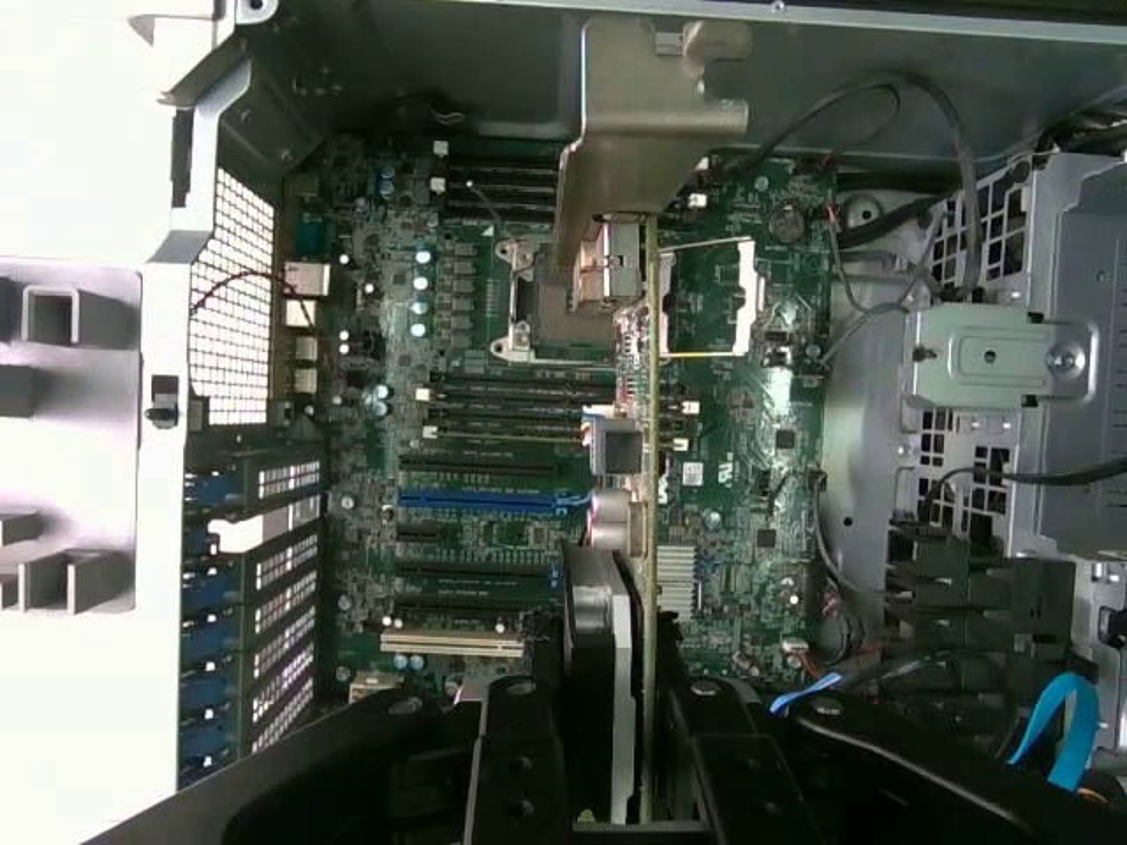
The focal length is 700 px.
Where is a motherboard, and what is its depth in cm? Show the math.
Pixel: (455, 374)
Edge pixels: (309, 415), (819, 422)
Size in pixels = sqrt((819 - 309)**2 + (422 - 415)**2) = 510 px
Real size ~ 29.4 cm
Distance = focal length * real size / size in pixels = 700 * 29.4 / 510 = 40.4 cm
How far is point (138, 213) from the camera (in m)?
0.409
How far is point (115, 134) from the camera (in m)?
0.408
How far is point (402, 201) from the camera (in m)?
0.392
